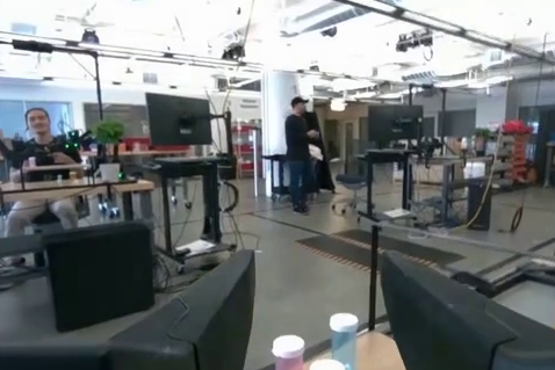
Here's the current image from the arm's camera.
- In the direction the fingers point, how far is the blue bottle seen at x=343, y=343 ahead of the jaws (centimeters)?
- Approx. 19.3 centimeters
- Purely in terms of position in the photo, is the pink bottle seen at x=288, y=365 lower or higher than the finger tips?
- Lower
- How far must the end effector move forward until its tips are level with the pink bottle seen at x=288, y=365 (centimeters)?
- Approx. 14.9 centimeters
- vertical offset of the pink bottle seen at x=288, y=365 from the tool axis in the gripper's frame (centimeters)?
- Down 18.0 centimeters
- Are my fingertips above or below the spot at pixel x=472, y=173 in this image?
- Below
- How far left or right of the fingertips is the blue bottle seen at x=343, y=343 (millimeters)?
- Right 44 millimeters
